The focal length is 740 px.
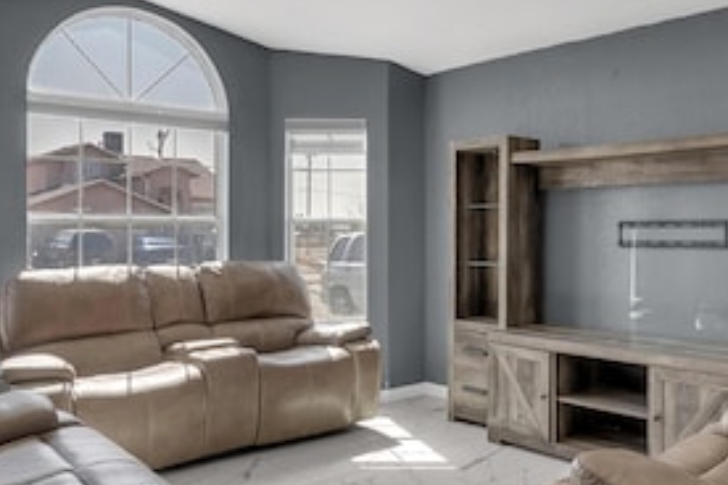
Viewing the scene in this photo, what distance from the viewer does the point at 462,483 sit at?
3.66m

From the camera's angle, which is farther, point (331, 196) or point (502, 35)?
point (331, 196)

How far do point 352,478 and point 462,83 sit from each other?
2894mm

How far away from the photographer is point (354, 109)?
5528 millimetres

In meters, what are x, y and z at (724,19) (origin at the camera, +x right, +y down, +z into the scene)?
(1.95, -1.21, 3.69)

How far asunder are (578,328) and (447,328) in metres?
1.18

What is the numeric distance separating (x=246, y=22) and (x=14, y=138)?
1.54 m

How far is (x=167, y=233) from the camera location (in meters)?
5.48

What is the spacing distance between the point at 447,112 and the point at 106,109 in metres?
2.25

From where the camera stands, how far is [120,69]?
528cm

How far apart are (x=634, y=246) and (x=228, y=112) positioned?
3.00 metres

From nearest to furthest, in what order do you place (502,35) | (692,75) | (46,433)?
(46,433) < (692,75) < (502,35)

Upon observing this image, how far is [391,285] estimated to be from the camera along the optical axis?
215 inches

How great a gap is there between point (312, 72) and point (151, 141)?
1197 mm

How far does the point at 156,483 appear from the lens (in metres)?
2.45

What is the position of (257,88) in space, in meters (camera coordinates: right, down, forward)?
(-0.72, -1.13, 5.65)

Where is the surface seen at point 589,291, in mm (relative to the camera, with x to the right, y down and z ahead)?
(1419, 305, 4453)

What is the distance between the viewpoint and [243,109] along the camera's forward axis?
5574 millimetres

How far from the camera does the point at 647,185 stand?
4077 millimetres

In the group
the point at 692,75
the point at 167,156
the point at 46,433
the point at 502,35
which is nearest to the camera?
the point at 46,433

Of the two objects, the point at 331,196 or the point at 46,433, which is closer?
the point at 46,433

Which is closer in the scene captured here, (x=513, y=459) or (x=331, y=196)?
(x=513, y=459)

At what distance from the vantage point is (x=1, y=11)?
4881mm
